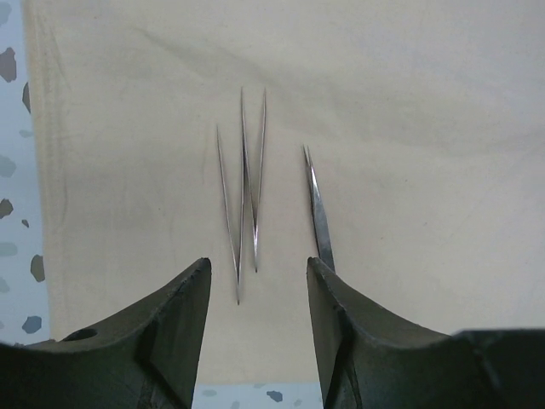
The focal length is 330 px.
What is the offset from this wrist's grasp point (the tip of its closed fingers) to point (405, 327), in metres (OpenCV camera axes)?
(0.037, 0.003, -0.074)

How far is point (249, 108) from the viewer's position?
233mm

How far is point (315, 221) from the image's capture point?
0.830 ft

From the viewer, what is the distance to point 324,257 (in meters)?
0.260

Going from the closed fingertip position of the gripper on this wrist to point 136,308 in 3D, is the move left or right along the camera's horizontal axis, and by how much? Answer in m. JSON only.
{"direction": "left", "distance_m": 0.031}

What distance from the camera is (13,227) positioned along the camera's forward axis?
230 millimetres

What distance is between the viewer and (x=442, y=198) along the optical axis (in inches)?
10.31

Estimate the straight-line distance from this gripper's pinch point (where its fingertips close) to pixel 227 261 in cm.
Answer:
10.9

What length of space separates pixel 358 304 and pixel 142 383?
5.6cm

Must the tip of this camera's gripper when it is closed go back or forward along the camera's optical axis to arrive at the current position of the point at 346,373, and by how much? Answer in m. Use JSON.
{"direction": "back", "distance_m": 0.075}

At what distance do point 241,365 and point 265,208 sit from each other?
0.434 ft

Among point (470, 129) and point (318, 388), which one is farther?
point (318, 388)

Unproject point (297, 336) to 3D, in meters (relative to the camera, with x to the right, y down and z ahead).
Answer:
(0.016, 0.106, 0.271)

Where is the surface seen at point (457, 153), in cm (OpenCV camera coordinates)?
(14.0, -4.2, 25.6)

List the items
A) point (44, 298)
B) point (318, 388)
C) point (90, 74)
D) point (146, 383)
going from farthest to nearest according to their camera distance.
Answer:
point (318, 388), point (44, 298), point (90, 74), point (146, 383)

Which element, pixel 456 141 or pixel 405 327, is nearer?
pixel 405 327

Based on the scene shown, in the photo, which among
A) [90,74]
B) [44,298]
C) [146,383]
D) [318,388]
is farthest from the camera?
[318,388]

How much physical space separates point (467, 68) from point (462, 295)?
183mm

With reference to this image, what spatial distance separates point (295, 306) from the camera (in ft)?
0.870

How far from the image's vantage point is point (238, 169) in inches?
9.47

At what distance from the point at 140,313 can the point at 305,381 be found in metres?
0.237

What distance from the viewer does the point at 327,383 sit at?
0.097 m

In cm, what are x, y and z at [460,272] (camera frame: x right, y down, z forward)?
(15.3, 5.5, 27.7)

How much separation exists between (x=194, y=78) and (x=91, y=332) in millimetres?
192

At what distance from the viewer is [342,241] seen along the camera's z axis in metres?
0.259

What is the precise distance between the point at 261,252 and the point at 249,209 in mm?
35

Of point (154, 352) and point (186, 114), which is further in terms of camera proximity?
point (186, 114)
